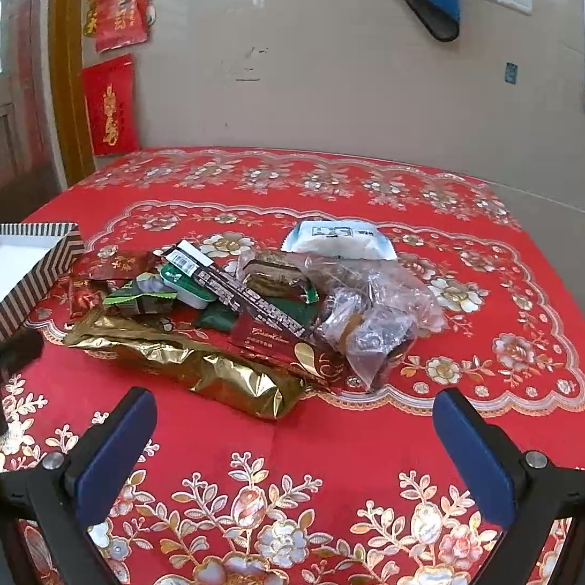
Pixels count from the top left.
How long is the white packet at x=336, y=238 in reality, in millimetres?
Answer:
Around 85 mm, longest side.
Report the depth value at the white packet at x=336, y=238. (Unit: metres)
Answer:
I'd estimate 0.256 m.
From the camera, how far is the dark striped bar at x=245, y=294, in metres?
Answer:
I'd estimate 0.252 m.
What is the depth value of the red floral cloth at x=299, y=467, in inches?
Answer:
Its depth is about 6.9 in.
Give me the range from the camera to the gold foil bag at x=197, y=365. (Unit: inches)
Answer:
Around 8.0 in.
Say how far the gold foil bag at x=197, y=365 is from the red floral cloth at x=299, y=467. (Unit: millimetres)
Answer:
91 mm or so.
